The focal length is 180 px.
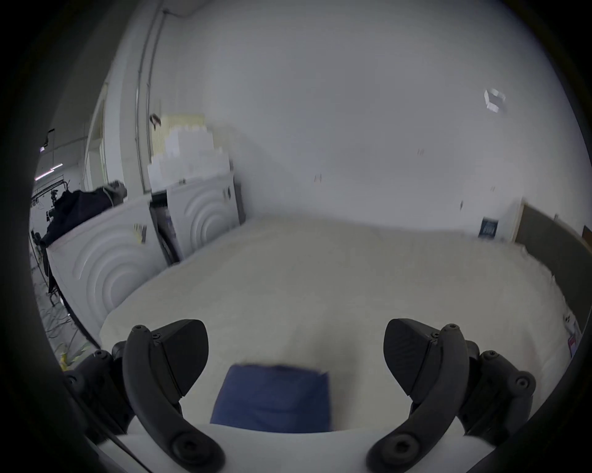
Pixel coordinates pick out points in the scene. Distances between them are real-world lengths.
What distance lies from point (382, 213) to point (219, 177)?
1.098 metres

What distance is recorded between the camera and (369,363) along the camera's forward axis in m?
0.301

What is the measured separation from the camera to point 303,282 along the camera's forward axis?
1.901 ft

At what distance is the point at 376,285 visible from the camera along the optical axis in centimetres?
53.4

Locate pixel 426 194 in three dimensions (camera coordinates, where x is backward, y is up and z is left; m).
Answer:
(-0.871, 0.265, -0.810)

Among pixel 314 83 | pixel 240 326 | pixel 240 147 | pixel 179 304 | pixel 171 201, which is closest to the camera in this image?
pixel 240 326

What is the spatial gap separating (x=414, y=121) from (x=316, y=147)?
65.0 cm

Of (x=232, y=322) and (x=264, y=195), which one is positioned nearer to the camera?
(x=232, y=322)

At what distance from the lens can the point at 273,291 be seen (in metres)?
0.543

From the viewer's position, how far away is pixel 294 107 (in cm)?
93.8

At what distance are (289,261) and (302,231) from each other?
0.995ft

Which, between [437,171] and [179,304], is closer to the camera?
[179,304]

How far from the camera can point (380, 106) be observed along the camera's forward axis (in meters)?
0.760

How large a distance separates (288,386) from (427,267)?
2.190ft

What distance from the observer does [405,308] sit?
0.426 meters

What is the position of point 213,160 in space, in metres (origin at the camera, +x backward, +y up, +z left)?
(-1.044, 0.524, 0.570)

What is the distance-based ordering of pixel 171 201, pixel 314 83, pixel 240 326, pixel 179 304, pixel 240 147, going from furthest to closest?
pixel 240 147, pixel 314 83, pixel 171 201, pixel 179 304, pixel 240 326

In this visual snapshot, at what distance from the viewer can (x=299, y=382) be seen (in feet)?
0.800

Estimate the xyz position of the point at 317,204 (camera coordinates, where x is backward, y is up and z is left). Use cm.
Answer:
(-117.7, 22.2, -14.3)

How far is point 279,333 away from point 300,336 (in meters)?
0.053

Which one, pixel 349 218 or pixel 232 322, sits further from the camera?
pixel 349 218

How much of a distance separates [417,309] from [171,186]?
3.884ft

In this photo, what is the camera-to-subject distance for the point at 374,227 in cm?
101.3
